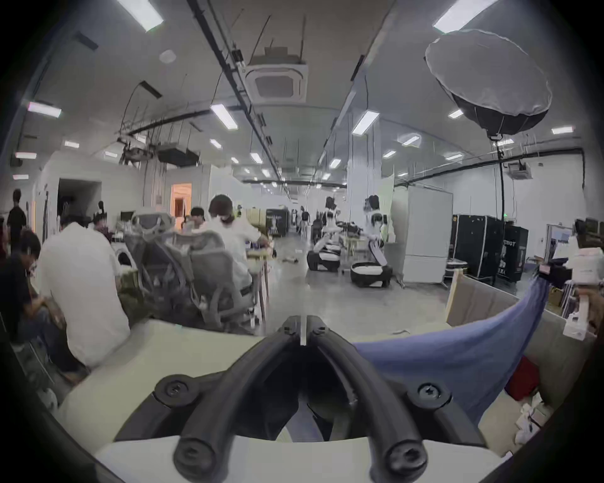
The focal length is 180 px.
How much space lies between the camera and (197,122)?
504.0cm

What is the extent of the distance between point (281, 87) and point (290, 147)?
536.5cm

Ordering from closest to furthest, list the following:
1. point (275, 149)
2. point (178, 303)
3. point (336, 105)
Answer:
point (178, 303), point (336, 105), point (275, 149)

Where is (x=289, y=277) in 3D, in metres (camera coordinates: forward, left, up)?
(3.266, 0.245, -0.656)

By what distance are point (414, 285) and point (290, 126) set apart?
6.844 meters

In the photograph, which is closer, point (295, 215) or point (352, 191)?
point (352, 191)

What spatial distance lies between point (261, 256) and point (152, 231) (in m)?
0.996

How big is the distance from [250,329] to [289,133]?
7.329 meters

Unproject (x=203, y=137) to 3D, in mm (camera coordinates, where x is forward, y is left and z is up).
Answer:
(5736, 3991, 4219)

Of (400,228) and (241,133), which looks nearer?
(400,228)

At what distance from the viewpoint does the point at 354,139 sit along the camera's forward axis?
532.2cm

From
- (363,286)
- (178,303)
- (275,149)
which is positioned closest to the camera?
(178,303)

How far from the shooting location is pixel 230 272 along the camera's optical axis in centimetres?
104.9

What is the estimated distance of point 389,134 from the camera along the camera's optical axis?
5575 mm

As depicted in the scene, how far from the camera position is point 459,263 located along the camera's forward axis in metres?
2.872

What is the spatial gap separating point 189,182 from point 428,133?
9.695m

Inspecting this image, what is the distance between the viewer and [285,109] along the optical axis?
5.196m

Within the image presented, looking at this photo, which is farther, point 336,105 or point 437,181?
point 437,181

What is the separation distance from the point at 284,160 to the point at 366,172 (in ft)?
14.005

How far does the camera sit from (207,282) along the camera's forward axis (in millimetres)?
1039

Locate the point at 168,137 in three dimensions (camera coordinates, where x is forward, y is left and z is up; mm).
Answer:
(4836, 5159, 4044)

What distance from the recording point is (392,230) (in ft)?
10.907

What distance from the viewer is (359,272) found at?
9.240 ft
